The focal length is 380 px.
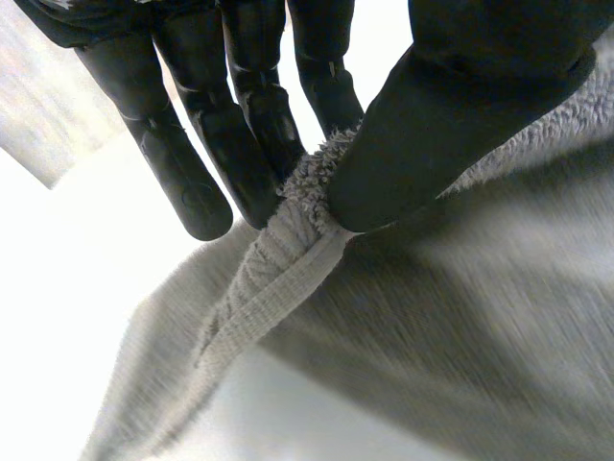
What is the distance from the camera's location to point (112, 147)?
61.3 cm

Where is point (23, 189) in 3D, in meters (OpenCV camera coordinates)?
(-0.430, -0.067, 0.564)

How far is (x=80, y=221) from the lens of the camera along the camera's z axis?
43.8 cm

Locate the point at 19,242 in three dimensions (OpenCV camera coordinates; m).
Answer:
(-0.371, 0.011, 0.480)

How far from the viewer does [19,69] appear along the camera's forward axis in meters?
0.55

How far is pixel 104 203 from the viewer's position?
17.28 inches

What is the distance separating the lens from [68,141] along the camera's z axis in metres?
0.62

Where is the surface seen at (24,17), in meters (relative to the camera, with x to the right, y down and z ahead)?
(-0.398, -0.303, 0.525)

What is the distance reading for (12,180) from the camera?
55.5 centimetres

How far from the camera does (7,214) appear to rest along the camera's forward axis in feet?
1.63

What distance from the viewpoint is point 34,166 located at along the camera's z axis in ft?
2.03

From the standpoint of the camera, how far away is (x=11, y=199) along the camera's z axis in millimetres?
525

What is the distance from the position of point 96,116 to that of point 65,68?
7.8 cm
